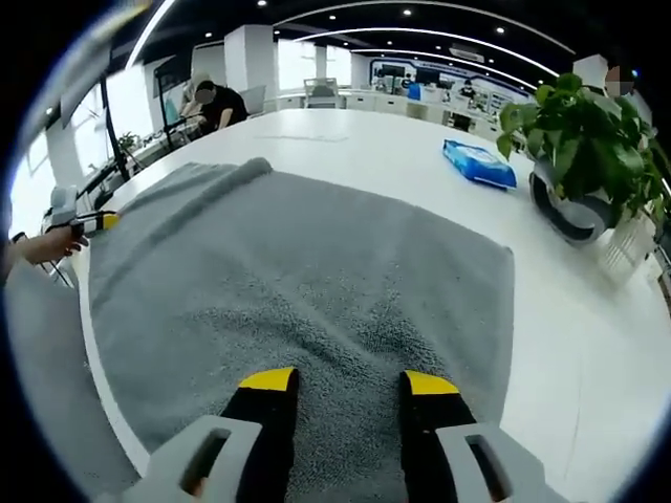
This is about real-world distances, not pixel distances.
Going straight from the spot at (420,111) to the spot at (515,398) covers 333.7 centimeters.
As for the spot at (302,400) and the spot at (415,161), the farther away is the spot at (415,161).
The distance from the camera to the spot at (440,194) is 27.3 centimeters.
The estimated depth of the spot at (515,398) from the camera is 9.7 centimeters.
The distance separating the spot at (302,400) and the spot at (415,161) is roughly 40.1 centimeters.
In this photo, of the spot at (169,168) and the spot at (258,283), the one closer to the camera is the spot at (258,283).
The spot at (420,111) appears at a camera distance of 236.4 centimeters.
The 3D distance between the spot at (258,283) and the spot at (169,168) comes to 60.9 centimeters.
